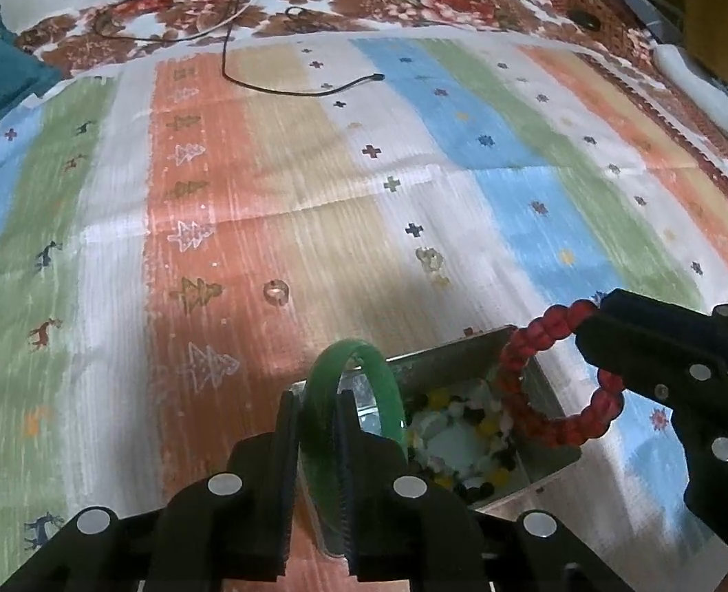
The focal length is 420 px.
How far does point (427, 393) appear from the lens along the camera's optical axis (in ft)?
0.89

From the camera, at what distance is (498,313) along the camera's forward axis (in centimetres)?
32.0

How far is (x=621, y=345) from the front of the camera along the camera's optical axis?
0.11 meters

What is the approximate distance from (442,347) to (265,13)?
74.8 centimetres

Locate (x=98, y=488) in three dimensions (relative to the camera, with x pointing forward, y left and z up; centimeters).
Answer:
(20.6, 16.2, -12.1)

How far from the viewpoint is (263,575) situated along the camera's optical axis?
6.3 cm

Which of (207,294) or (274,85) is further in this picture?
(274,85)

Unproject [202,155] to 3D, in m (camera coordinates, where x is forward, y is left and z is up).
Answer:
(0.405, 0.167, 0.150)

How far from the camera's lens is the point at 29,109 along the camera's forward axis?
0.45m

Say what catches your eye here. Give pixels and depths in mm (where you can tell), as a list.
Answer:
- metal tin (474, 348): 240 mm
- green bangle (381, 376)
- striped cloth (240, 180): 387 mm
- bracelet (522, 355)
- black cable (299, 94)

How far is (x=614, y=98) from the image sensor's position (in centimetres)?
63.2

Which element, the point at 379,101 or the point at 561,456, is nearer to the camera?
the point at 561,456

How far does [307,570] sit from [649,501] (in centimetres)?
23.8

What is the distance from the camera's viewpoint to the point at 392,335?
304 millimetres

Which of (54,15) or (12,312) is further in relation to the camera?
(54,15)

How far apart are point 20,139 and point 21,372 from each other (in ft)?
1.29

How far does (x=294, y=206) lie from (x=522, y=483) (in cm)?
29.0

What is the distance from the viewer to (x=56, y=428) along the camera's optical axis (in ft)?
0.74
